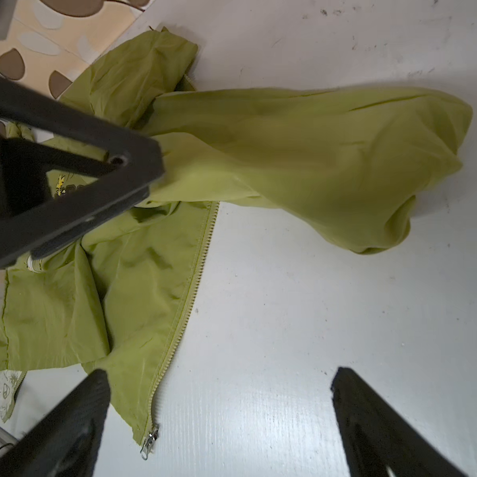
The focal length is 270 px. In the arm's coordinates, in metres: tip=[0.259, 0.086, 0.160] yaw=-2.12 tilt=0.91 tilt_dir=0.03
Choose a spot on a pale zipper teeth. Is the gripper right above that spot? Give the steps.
Pale zipper teeth: at (152, 429)
Spot straight below the gripper: (328, 340)
Error right in the picture ≈ -0.209 m
Error up in the picture ≈ -0.105 m
Picture right, in the arm's axes = (cos(yaw), sin(yaw)) = (cos(-2.12), sin(-2.12)) = (-0.522, -0.853)
Picture up, in the arm's axes = (-sin(yaw), cos(yaw)) = (0.853, -0.522)
Move = error right * picture right + error up * picture up = -0.209 * (-0.522, -0.853) + (-0.105) * (0.853, -0.522) = (0.020, 0.233) m
Goal = tip + move = (0.259, 0.086) + (0.020, 0.233) = (0.279, 0.319) m
Length of the move = sqrt(0.020^2 + 0.233^2) = 0.234 m
Lined up (within 0.02 m)? 0.234 >= 0.02, so no
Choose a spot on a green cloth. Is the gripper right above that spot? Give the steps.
Green cloth: at (382, 150)
Spot straight below the gripper: (328, 340)
Error right in the picture ≈ 0.058 m
Error up in the picture ≈ 0.122 m
Picture right, in the arm's axes = (cos(yaw), sin(yaw)) = (cos(-2.12), sin(-2.12)) = (-0.522, -0.853)
Picture up, in the arm's axes = (-sin(yaw), cos(yaw)) = (0.853, -0.522)
Move = error right * picture right + error up * picture up = 0.058 * (-0.522, -0.853) + 0.122 * (0.853, -0.522) = (0.074, -0.113) m
Goal = tip + move = (0.259, 0.086) + (0.074, -0.113) = (0.333, -0.027) m
Length of the move = sqrt(0.074^2 + (-0.113)^2) = 0.135 m
Lined up (within 0.02 m)? 0.135 >= 0.02, so no
